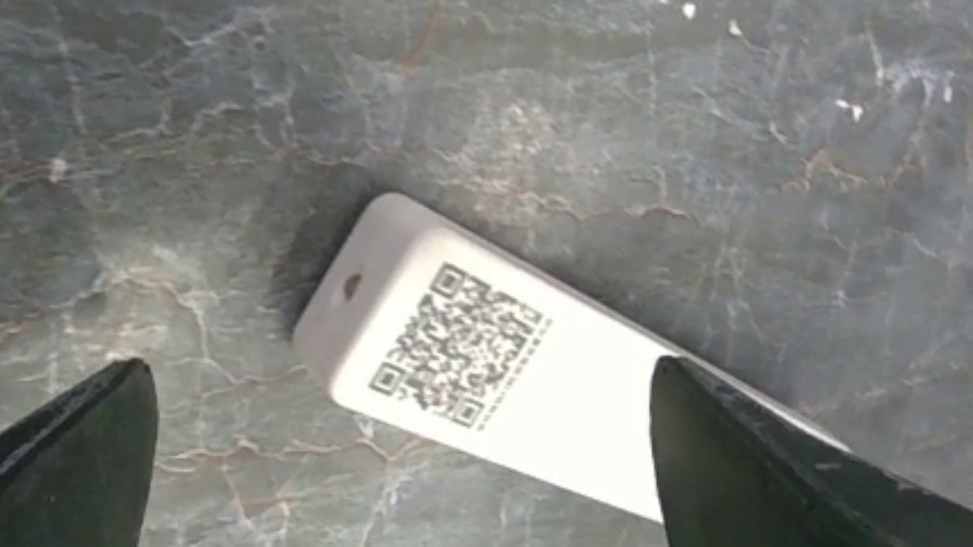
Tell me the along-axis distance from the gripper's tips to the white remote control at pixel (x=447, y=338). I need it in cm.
About 1.7 centimeters.
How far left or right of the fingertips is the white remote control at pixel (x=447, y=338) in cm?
0.8 centimeters to the right.
